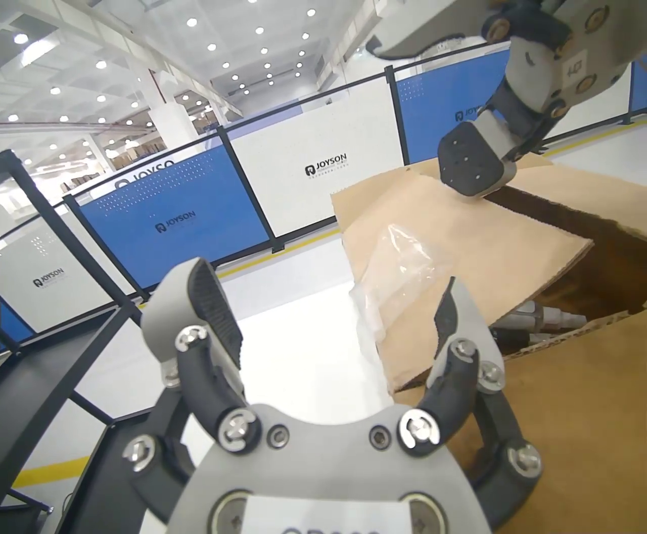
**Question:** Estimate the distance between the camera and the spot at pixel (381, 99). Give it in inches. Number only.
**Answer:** 81.6

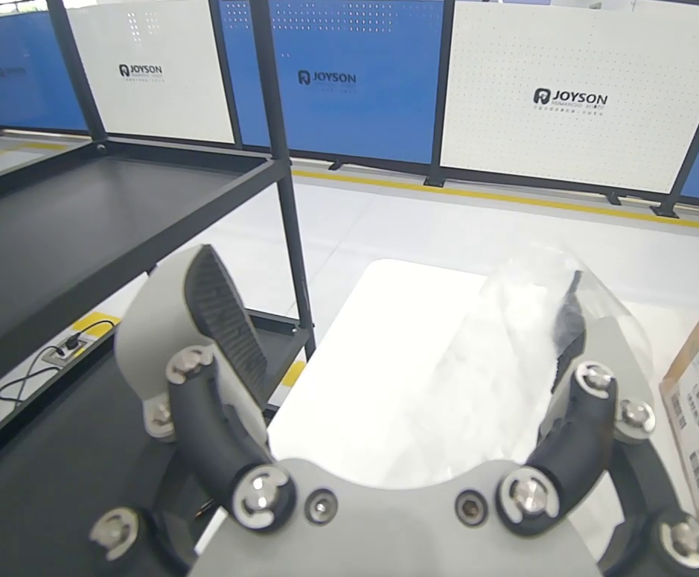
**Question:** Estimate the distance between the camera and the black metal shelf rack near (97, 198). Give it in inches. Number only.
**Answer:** 19.4

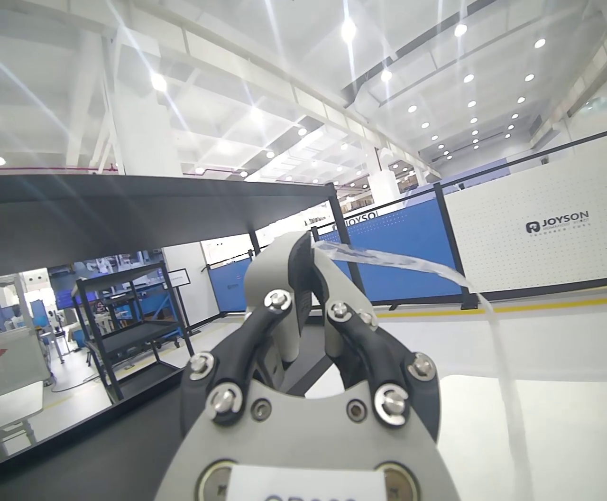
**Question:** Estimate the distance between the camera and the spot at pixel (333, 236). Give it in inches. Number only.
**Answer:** 108.7

